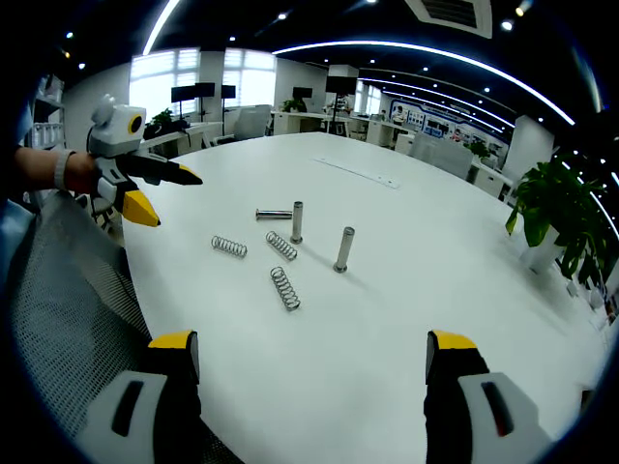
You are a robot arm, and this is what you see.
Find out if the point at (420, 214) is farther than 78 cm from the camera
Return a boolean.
false

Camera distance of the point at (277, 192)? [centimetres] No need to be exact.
42 cm

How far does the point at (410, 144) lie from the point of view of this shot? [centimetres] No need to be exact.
225 cm

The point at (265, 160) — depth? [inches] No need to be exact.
24 in

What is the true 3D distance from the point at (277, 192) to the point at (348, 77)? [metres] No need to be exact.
3.56 m

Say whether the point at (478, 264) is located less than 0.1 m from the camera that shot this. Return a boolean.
false

